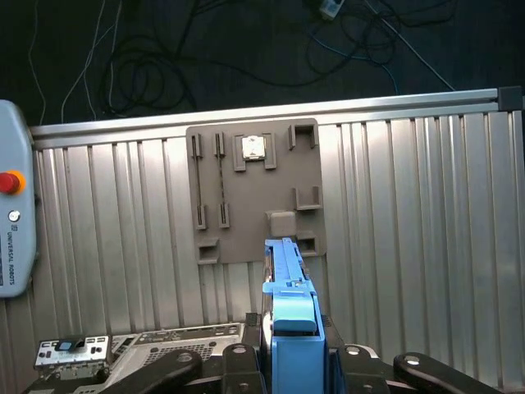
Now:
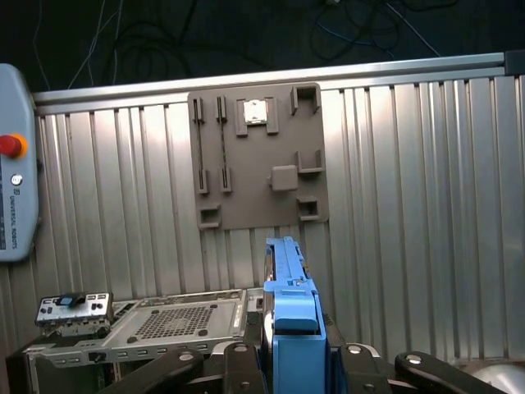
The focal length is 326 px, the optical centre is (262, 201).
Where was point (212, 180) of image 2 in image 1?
[211, 215]
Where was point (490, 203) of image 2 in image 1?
[484, 236]
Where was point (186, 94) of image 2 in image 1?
[184, 129]
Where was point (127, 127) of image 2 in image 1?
[125, 161]
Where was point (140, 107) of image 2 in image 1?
[138, 142]
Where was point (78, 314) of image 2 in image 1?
[77, 358]
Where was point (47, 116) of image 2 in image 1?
[44, 150]
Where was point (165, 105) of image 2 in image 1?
[163, 139]
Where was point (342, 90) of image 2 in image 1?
[339, 125]
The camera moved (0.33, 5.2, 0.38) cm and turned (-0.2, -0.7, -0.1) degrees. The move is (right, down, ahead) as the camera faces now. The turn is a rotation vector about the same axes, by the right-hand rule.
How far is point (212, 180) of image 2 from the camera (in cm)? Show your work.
Same point in image 1: (211, 215)
Lens distortion: small
Corrected for the turn = (211, 215) rotated by (0.2, 0.7, 0.1) degrees = (215, 214)
Parallax in y = 214 − 180 = 34 px
Pixels from centre = 214 − 201 = 13 px
Depth = (focal length × move down − pixels from centre × move ahead) ÷ parallax = (326 × 5.2 − 13 × 0.38) ÷ 34 = (1695.2 − 4.94) ÷ 34 = 1690.26 ÷ 34 = 49.7 cm
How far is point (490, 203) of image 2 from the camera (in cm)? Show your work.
Same point in image 1: (484, 236)
Lens distortion: small
Corrected for the turn = (484, 236) rotated by (0.2, 0.7, 0.1) degrees = (490, 236)
Parallax in y = 236 − 203 = 33 px
Pixels from centre = 236 − 201 = 35 px
Depth = (focal length × move down − pixels from centre × move ahead) ÷ parallax = (326 × 5.2 − 35 × 0.38) ÷ 33 = (1695.2 − 13.3) ÷ 33 = 1681.9 ÷ 33 = 51.0 cm
